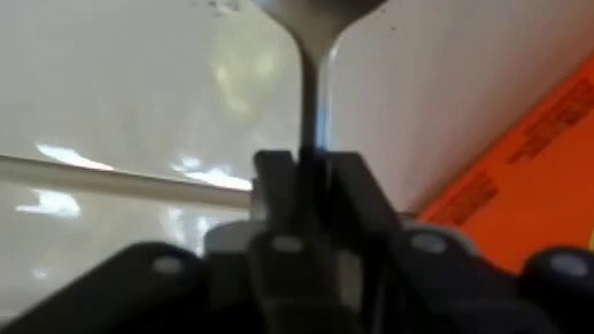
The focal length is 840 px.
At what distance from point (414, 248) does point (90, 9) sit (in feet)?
0.457

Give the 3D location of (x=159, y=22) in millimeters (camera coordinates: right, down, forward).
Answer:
(-41, -43, 248)

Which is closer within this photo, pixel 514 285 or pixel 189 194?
pixel 514 285

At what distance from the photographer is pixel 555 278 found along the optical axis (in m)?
0.127

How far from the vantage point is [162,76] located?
0.876ft

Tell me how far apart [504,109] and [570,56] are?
3.1 centimetres

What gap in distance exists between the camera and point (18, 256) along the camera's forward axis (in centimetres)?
31.5

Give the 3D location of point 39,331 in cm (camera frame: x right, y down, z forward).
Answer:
(-3.2, 2.1, 10.3)

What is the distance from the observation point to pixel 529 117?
1.150ft

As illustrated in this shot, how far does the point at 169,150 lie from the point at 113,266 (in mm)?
182

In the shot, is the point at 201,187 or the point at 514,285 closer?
the point at 514,285

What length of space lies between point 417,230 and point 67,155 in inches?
6.82

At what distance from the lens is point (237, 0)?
252 millimetres

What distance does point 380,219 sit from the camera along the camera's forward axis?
5.68 inches

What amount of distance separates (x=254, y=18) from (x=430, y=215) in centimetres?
15.6

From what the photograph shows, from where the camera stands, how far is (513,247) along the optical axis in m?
0.350

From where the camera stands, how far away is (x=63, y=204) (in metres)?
0.303

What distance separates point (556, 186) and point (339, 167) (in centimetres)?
19.6

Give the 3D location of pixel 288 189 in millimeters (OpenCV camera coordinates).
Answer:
(-2, 4, 152)

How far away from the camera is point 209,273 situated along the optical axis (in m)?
0.127
